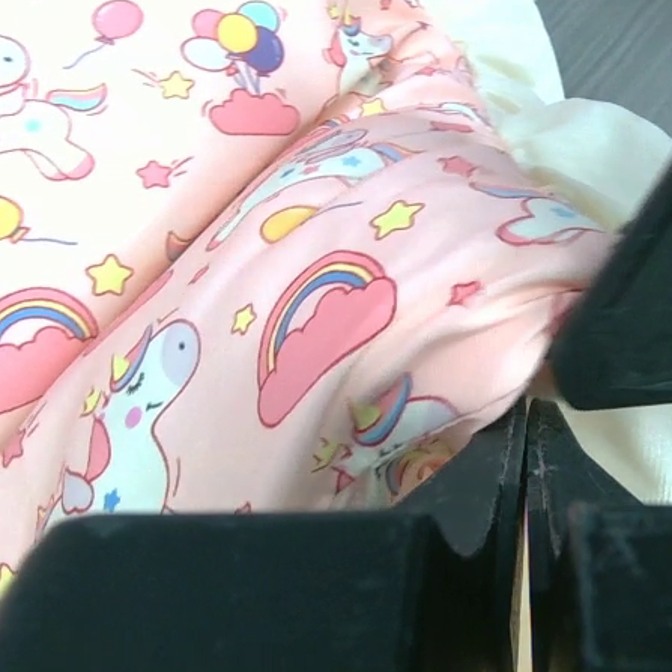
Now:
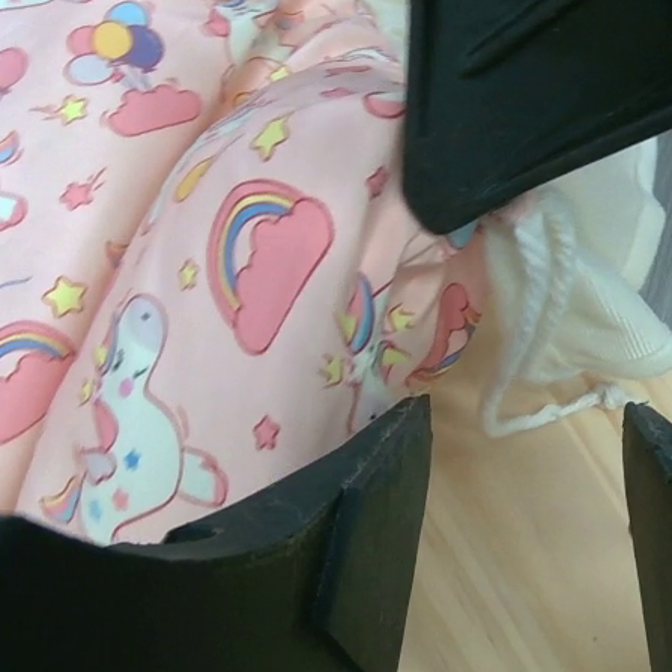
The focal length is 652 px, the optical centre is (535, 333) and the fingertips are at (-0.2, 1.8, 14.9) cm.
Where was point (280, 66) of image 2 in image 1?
[374, 100]
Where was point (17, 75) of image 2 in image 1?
[127, 31]
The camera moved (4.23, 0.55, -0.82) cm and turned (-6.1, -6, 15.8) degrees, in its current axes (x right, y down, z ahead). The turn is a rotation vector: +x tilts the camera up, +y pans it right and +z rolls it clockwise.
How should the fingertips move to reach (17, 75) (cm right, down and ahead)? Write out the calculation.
Same point in image 1: (127, 31)
Lens distortion: small
Corrected for the turn = (127, 31) rotated by (6.1, 6, -15.8) degrees = (127, 80)
Shift in x = 127 - 17 = 110 px
Pixels from centre = 127 - 535 = -408 px
Depth = (focal length * move right - pixels from centre * move ahead) / shift = (652 * 4.23 - (-408) * (-0.82)) / 110 = (2757.96 - 334.56) / 110 = 2423.4 / 110 = 22.0 cm
Right of the camera: about -17.8 cm
Down from the camera: about -8.8 cm
From the fingertips = (right, down, depth) - fingertips = (-17.8, -8.8, 22.0) - (-0.2, 1.8, 14.9) = (-17.6, -10.6, 7.1) cm
Is that point where the fingertips would close? no
